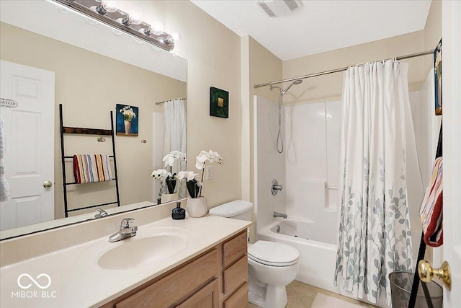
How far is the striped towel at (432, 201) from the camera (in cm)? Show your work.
Opposite edges: (435, 158), (435, 247)
Actual span ~ 31.6 cm
Apparent span = 247 - 158 = 89 px
Focal length ~ 240 px
Depth = focal length * actual span / apparent span = 240 * 31.6 / 89 = 85.2 cm
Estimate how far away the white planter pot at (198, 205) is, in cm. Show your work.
Opposite edges: (186, 207), (208, 207)
Actual span ~ 16.5 cm
Apparent span = 208 - 186 = 22 px
Depth = focal length * actual span / apparent span = 240 * 16.5 / 22 = 180.0 cm
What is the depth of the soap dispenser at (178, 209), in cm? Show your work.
Opposite edges: (178, 201), (178, 220)
Actual span ~ 13.0 cm
Apparent span = 220 - 201 = 19 px
Depth = focal length * actual span / apparent span = 240 * 13.0 / 19 = 164.2 cm
